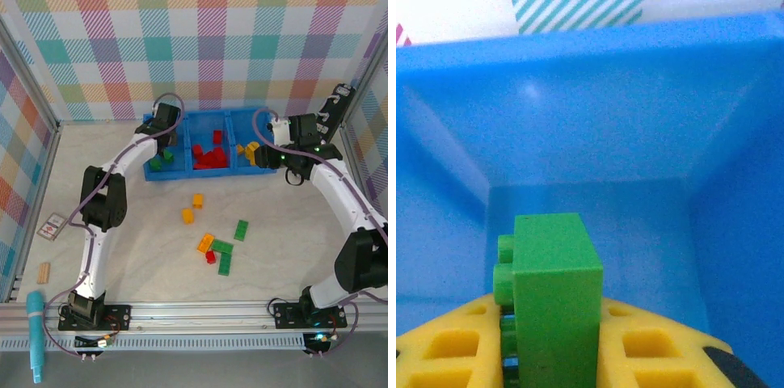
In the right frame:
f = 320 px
The side-to-side move that centers the gripper on the blue plastic tray located at <527, 89> is 0.008 metres left.
Pointing the fingers straight at the green plastic brick located at <555, 291> calls for a shift of 0.001 metres right and 0.027 metres up.
The camera sees the blue plastic tray located at <527, 89> at a depth of 0.120 metres.
